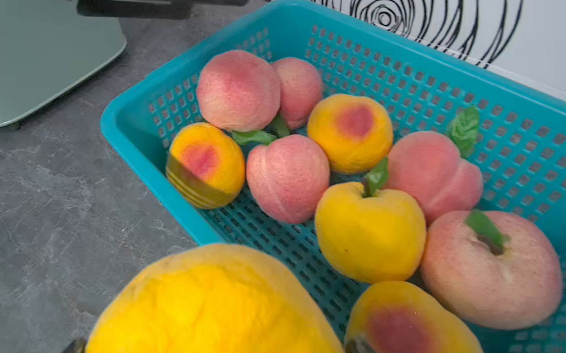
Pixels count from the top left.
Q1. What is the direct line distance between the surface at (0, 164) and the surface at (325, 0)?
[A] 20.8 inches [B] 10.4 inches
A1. A

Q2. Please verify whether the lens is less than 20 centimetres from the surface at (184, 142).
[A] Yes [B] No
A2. B

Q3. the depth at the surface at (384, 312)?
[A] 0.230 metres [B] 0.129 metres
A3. A

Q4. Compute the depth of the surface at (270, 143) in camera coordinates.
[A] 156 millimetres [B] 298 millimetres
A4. B

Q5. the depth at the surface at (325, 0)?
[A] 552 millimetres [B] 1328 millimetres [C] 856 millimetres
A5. A

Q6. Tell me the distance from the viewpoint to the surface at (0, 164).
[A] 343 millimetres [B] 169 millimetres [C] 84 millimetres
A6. A

